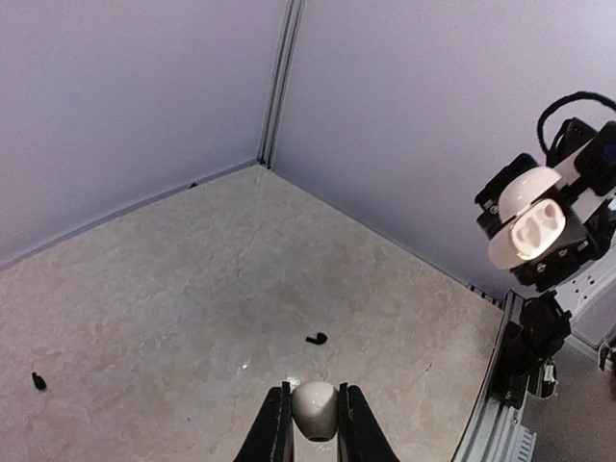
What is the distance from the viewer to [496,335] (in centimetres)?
56.4

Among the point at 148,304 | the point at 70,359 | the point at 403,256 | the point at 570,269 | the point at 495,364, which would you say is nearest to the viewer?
the point at 570,269

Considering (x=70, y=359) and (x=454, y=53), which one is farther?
(x=454, y=53)

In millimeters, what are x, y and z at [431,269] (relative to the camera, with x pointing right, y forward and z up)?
(260, 688, -80)

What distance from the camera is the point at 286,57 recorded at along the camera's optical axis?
2.576 feet

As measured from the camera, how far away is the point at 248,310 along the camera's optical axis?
19.88 inches

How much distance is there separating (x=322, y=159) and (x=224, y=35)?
39.4cm

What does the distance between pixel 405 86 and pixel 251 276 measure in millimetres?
500

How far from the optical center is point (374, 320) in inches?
21.30

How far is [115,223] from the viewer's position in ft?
1.914

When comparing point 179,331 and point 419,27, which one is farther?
point 419,27

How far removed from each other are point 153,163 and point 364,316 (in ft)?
1.701

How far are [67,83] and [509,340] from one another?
888 millimetres

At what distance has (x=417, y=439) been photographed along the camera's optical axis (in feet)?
1.244

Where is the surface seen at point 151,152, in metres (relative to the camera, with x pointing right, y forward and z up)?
(-0.326, 0.642, 0.163)

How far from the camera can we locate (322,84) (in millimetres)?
775

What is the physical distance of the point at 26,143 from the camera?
405mm
